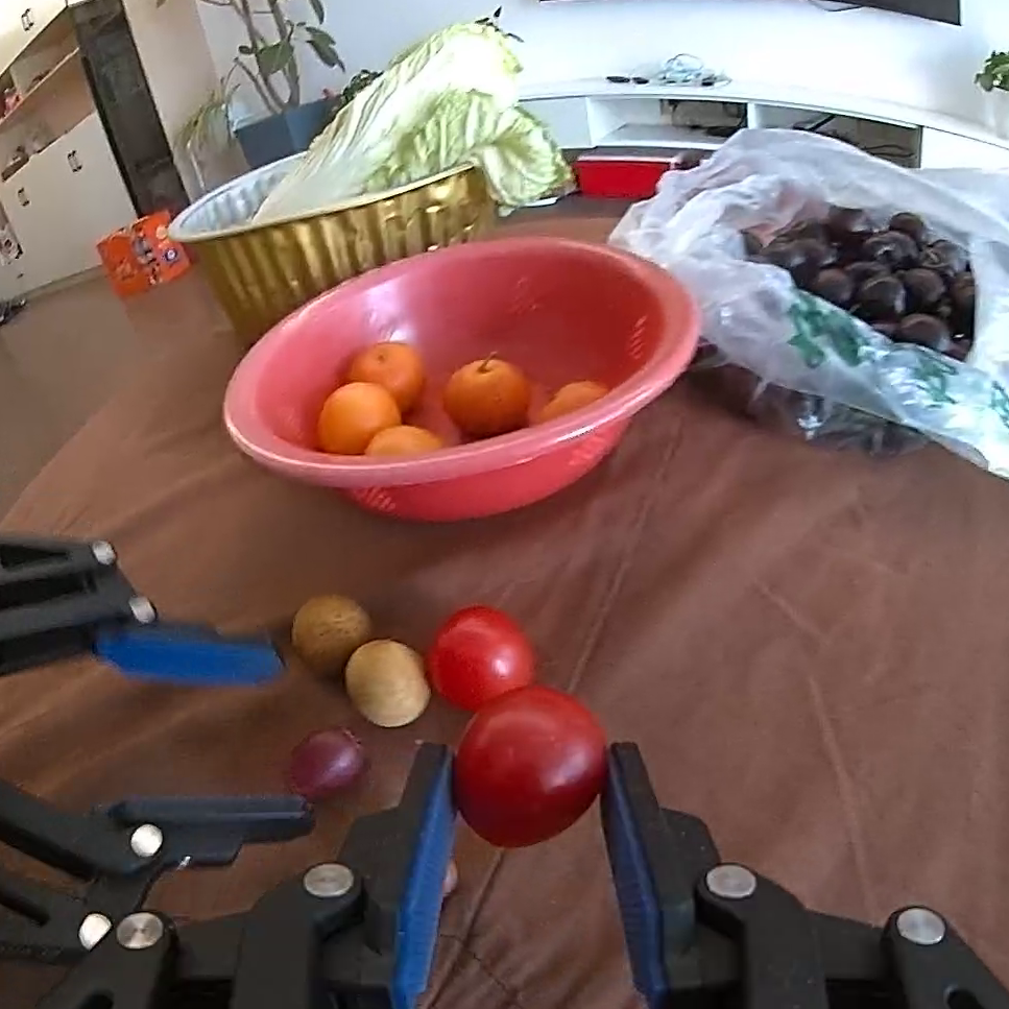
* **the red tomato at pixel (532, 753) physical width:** 3.1 cm
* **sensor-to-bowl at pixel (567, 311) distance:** 29.1 cm
